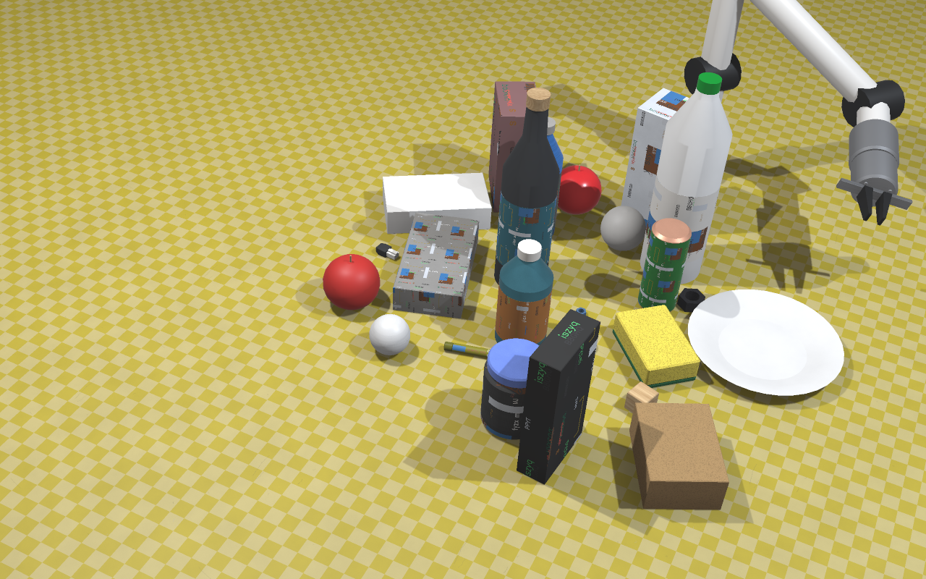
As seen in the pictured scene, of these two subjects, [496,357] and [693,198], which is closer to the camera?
[496,357]

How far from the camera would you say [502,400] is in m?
1.266

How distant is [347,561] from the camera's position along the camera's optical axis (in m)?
1.170

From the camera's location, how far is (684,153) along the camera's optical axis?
4.630 feet

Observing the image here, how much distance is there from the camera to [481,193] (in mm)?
1629

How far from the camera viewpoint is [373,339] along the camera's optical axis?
1.389 m

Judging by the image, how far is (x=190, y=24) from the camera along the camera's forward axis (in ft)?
6.839

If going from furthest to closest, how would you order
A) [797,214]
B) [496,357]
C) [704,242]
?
[797,214]
[704,242]
[496,357]

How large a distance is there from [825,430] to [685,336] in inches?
8.81

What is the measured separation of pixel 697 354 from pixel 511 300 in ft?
0.851

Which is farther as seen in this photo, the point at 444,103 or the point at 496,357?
the point at 444,103

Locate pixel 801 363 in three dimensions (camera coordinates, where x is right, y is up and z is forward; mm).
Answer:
(450, -99, 1430)

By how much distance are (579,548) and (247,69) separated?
116.0 cm

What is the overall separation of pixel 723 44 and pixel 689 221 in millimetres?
299

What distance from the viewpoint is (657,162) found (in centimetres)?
156.2

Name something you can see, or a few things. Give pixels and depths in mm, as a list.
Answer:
- box (556, 395): 1163 mm
- ball (389, 334): 1379 mm

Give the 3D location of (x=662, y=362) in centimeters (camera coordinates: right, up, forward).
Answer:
(25.5, -9.3, 137.5)

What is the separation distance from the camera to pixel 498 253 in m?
1.502
